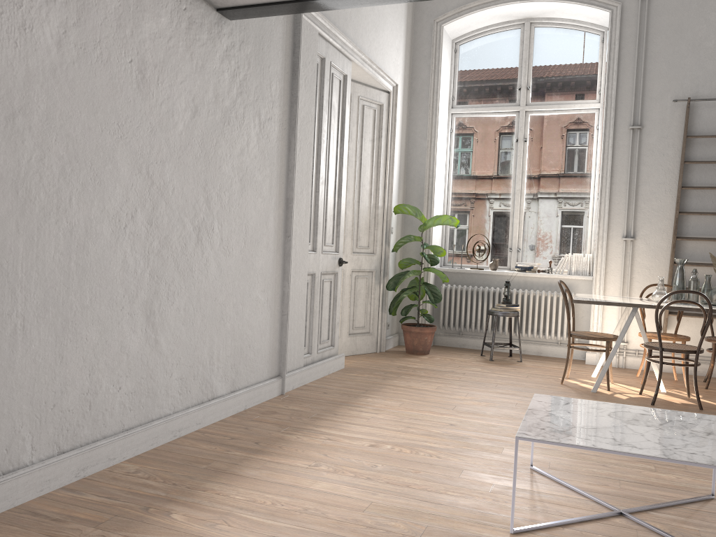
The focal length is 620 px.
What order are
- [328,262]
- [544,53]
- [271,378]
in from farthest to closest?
[544,53] → [328,262] → [271,378]

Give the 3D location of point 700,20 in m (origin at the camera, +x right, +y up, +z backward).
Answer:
(3.45, 2.55, -6.23)

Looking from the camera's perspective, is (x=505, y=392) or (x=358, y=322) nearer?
(x=505, y=392)

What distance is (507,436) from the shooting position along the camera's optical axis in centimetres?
380

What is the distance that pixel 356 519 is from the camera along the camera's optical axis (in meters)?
2.52

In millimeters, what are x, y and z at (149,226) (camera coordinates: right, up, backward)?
(-1072, 241, -3185)

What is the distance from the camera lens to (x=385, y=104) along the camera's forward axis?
663 centimetres

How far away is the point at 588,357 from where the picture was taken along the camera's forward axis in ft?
21.8

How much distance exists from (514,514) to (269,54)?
10.6ft

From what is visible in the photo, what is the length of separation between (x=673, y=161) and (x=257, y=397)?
4.86 metres

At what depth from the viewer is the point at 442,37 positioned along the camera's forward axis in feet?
23.5

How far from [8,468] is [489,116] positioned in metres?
6.42

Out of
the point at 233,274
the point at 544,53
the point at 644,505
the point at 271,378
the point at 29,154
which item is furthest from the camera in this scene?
the point at 544,53

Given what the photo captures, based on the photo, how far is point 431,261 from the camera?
660 centimetres

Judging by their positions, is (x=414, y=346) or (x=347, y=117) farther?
(x=414, y=346)

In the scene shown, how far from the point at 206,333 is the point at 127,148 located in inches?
47.8

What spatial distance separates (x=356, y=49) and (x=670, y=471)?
4.19 meters

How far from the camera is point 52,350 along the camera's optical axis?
266 centimetres

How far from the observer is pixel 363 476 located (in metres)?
3.01

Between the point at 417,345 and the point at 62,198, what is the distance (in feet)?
15.1

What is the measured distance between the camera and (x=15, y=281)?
2462 millimetres

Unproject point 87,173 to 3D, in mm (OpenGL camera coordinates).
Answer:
(-1213, 451, -2777)

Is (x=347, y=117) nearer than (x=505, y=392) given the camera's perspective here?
No
